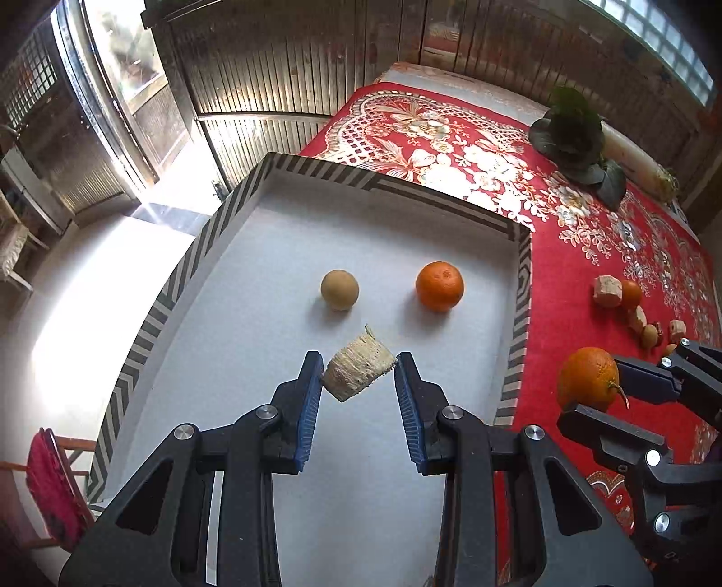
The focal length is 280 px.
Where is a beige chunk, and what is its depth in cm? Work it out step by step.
Pixel: (364, 359)
Opposite edges: (330, 392), (382, 344)
Size in pixels = √((382 - 330)² + (392 - 344)²) = 71 px
Physical size ≈ 2.8 cm
Distance from the camera = focal length · physical size / size in pixels = 280 · 2.8 / 71 = 11.0 cm
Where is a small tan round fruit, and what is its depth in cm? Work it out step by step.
Pixel: (339, 286)
Opposite edges: (325, 275), (353, 303)
Size in pixels = √((353 - 325)² + (303 - 275)²) = 40 px
Physical size ≈ 2.5 cm
Distance from the camera = focal length · physical size / size in pixels = 280 · 2.5 / 40 = 17.5 cm
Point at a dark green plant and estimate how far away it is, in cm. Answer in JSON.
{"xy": [567, 135], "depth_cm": 25.1}
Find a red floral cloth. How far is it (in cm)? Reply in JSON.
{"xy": [467, 151], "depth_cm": 26.8}
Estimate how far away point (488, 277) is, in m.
0.20
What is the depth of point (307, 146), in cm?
27.8
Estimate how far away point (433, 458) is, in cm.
6.4
